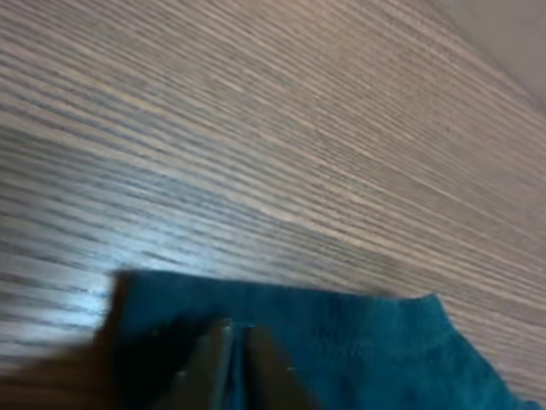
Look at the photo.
pixel (25, 353) observed depth: 82 mm
lens-to-pixel (375, 167) distance: 172 mm
pixel (375, 167)–pixel (366, 181) distance: 10 mm
lens-to-pixel (118, 251) distance: 99 mm
viewer distance to pixel (207, 335): 80 mm
depth reading for pixel (205, 328): 109 mm
sensor-to-pixel (302, 248) distance: 138 mm
pixel (366, 181) depth estimate: 167 mm
